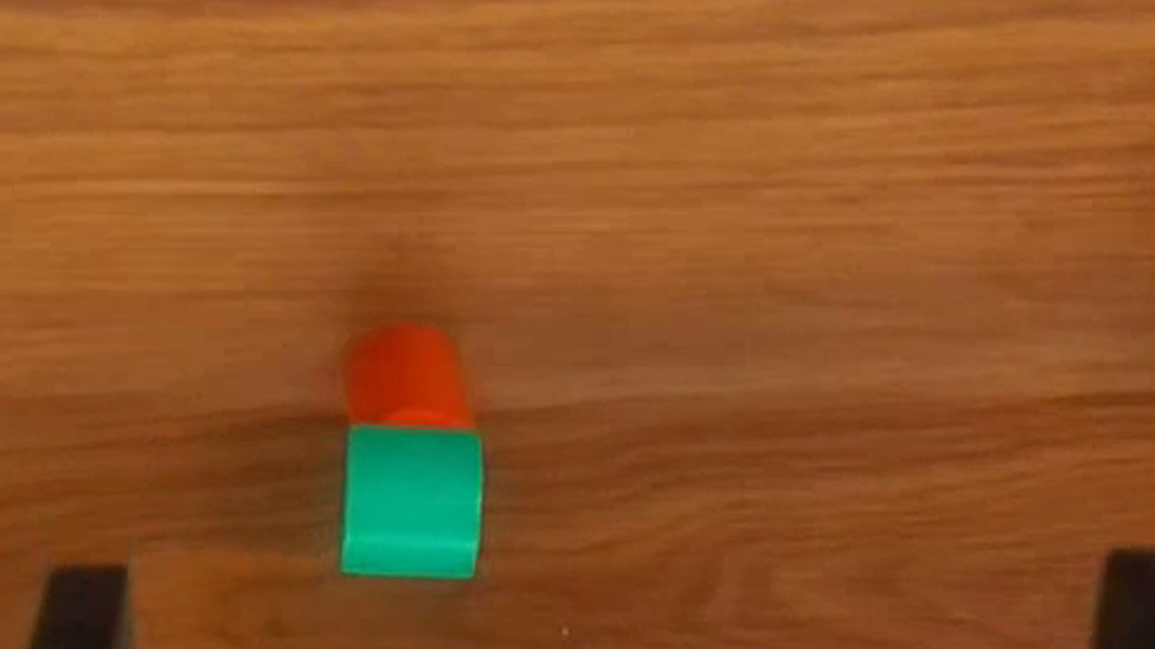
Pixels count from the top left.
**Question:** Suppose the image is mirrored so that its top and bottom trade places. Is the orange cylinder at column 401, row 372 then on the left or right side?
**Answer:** left

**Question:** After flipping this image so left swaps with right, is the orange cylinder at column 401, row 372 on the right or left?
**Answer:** right

